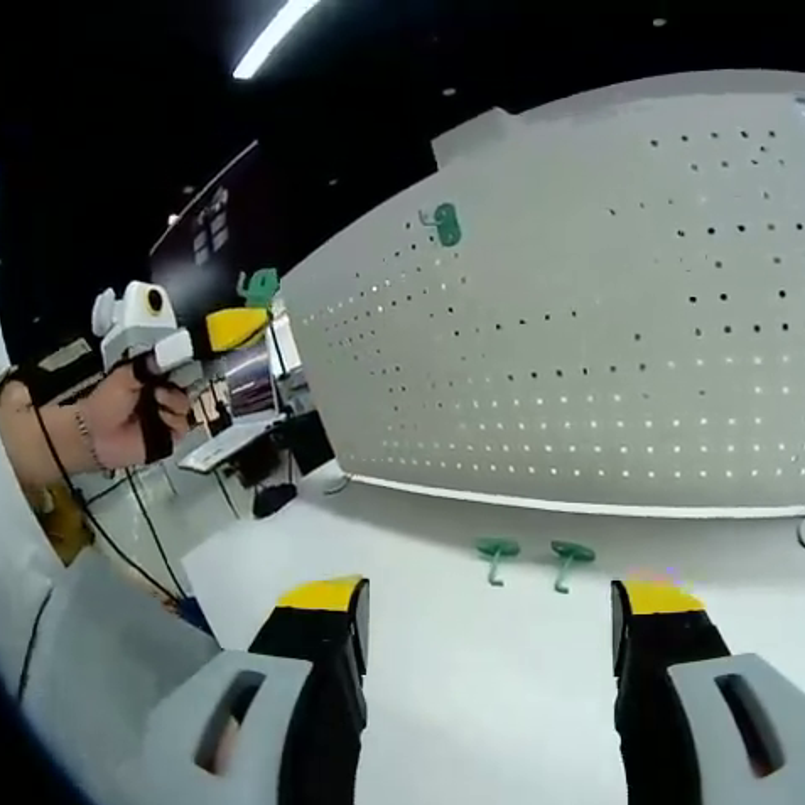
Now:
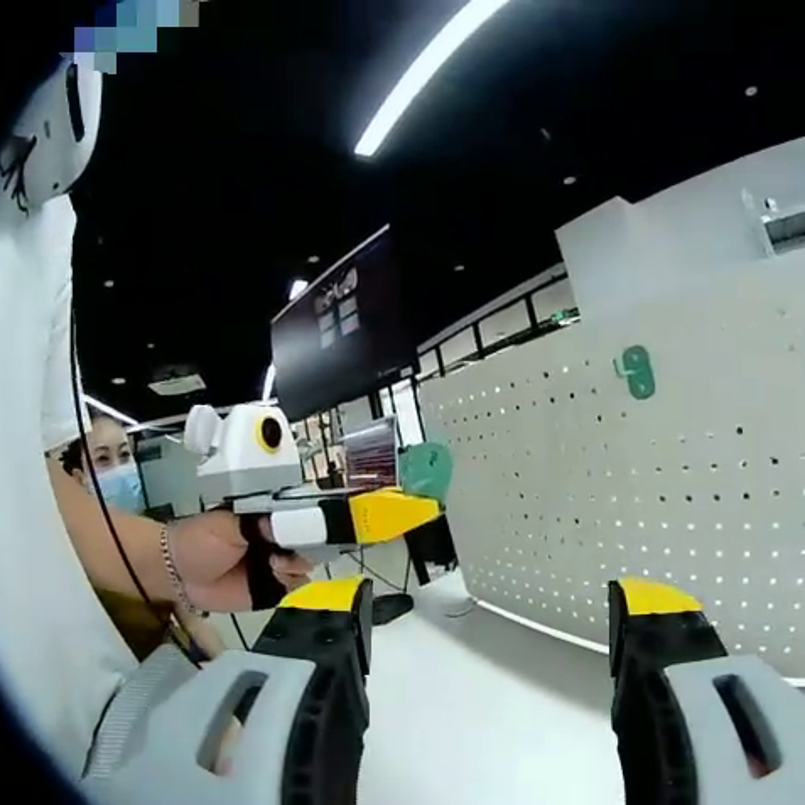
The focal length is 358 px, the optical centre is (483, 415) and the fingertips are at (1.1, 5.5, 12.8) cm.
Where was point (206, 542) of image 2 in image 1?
[109, 395]
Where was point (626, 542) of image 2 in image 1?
[479, 398]
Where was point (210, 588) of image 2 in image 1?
[113, 439]
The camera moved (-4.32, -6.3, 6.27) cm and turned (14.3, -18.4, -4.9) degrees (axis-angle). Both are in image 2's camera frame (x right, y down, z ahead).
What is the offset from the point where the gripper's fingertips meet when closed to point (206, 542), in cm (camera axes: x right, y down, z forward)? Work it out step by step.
In image 1: (109, 395)
Lens distortion: too large to triangulate
Estimated depth: about 16.3 cm
Right of the camera: about -17.4 cm
Down from the camera: about 8.0 cm
From the fingertips = (right, down, depth) - fingertips = (-17.4, 8.0, 16.3) - (1.1, 5.5, 12.8) = (-18.5, 2.5, 3.5) cm
If I closed now, would that point be between the fingertips? no
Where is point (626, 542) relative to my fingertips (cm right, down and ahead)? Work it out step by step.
In image 1: (479, 398)
Lens distortion: too large to triangulate
Estimated depth: about 31.0 cm
Right of the camera: about 13.8 cm
Down from the camera: about 12.3 cm
From the fingertips = (right, down, depth) - fingertips = (13.8, 12.3, 31.0) - (1.1, 5.5, 12.8) = (12.7, 6.8, 18.2) cm
If I closed now, would that point be between the fingertips? no
